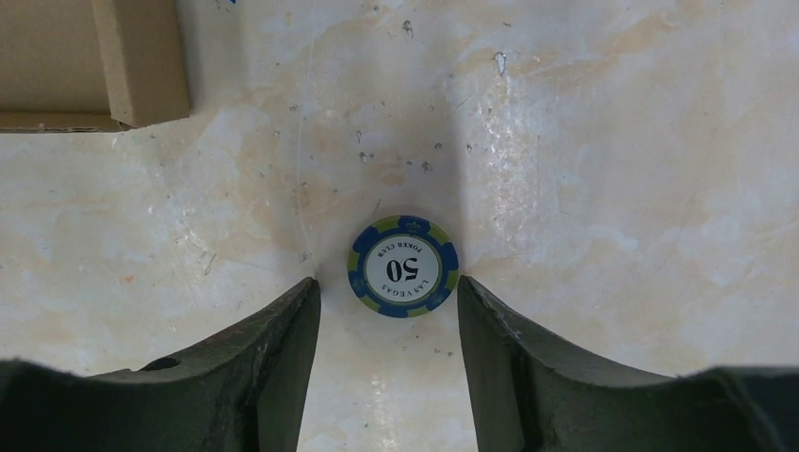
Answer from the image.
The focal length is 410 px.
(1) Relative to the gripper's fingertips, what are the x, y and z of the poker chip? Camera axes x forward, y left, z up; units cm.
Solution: [-0.5, -0.5, 1.1]
